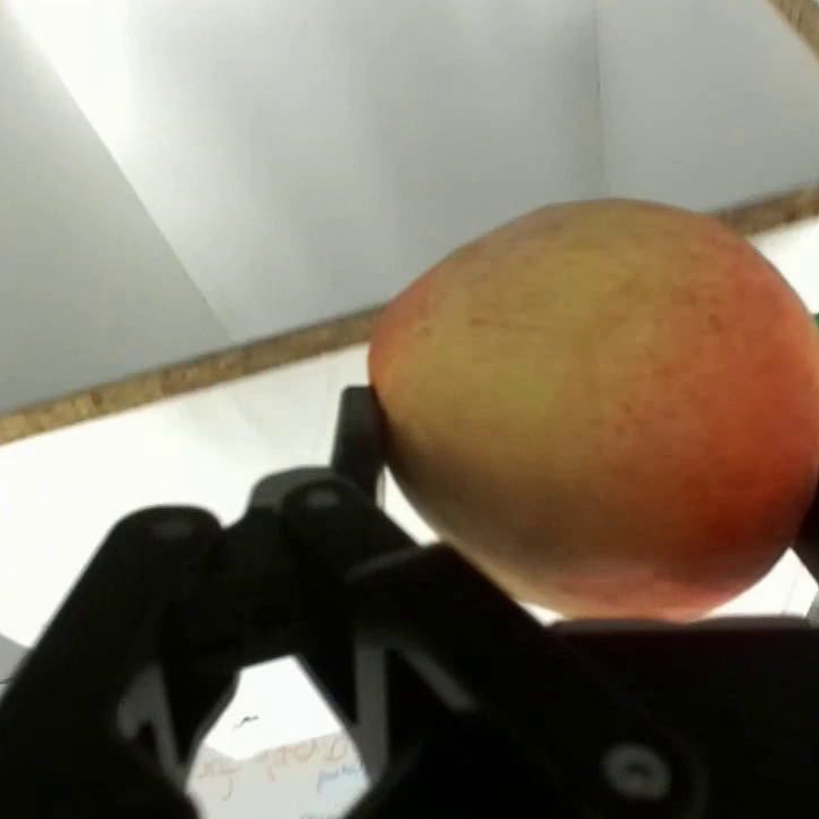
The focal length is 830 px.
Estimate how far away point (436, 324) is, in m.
0.141
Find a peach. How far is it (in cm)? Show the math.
Location: (602, 408)
Edge pixels: (439, 534), (791, 287)
Span in the image = sqrt((791 - 439)**2 + (534 - 287)**2) = 430 px
Physical span ~ 7.1 cm
Distance from the camera = focal length * physical span / span in the image = 830 * 7.1 / 430 = 13.7 cm
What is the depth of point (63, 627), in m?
0.091
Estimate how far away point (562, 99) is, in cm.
47.7
